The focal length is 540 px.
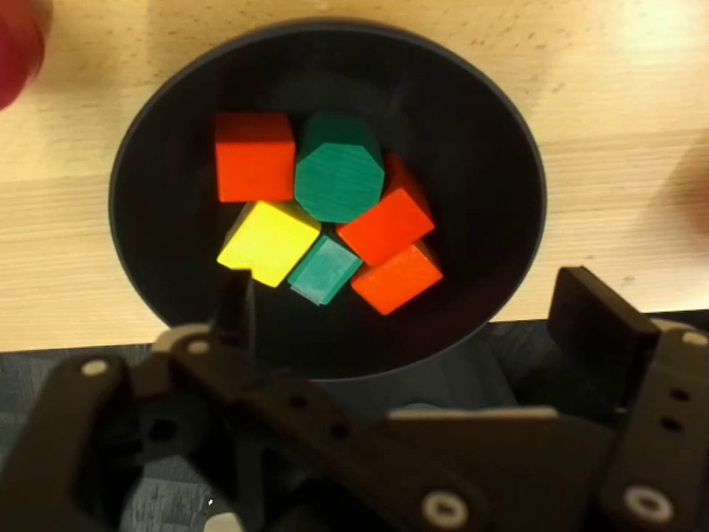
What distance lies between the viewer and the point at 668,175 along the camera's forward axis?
286 millimetres

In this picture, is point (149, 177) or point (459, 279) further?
point (459, 279)

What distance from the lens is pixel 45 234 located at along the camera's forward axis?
0.928 feet

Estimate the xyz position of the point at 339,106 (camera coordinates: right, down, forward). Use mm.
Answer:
(-7, -70, 238)

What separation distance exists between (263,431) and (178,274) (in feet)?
0.534

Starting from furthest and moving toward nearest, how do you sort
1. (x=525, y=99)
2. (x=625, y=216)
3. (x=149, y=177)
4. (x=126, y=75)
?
(x=625, y=216) > (x=525, y=99) > (x=126, y=75) > (x=149, y=177)

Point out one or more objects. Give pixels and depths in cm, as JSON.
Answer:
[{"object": "big green block", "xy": [340, 182], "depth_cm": 22.4}, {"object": "yellow block", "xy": [269, 240], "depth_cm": 24.5}]

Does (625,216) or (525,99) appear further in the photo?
(625,216)

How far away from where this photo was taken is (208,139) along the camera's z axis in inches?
9.09

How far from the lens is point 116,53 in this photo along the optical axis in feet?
0.745

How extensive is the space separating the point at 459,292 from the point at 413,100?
91mm

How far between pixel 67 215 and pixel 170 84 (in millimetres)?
141

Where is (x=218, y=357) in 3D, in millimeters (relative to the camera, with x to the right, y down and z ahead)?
(-27, 18, 107)

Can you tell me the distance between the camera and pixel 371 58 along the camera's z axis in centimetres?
21.8

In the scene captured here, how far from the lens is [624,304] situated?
0.460ft

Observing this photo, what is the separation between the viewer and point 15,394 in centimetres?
175.0

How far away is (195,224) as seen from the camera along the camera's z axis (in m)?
0.244

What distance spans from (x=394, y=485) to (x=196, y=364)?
0.167ft
